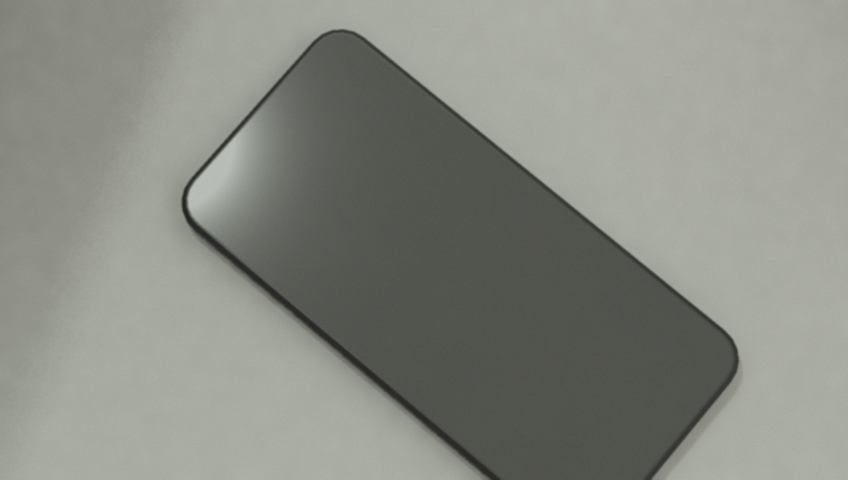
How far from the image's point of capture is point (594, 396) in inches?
21.43

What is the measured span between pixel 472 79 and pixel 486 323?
2.77 inches

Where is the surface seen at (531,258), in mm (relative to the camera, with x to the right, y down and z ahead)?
(29, 5, 552)

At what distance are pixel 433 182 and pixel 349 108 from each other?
3.1cm

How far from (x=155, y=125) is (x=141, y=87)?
1.2cm

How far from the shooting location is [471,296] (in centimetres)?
55.0

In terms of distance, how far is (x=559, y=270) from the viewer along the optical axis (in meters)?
0.551

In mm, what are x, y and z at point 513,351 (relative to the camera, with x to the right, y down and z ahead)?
(24, 30, 547)

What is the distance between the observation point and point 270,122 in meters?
0.560

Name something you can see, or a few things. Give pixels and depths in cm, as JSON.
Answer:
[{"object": "phone", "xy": [456, 275], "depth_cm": 55.1}]

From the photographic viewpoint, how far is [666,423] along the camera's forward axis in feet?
1.781

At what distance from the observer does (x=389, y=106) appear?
561mm

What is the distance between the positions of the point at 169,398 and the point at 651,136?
0.490 feet

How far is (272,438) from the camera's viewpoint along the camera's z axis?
21.67 inches

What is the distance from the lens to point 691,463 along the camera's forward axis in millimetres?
549
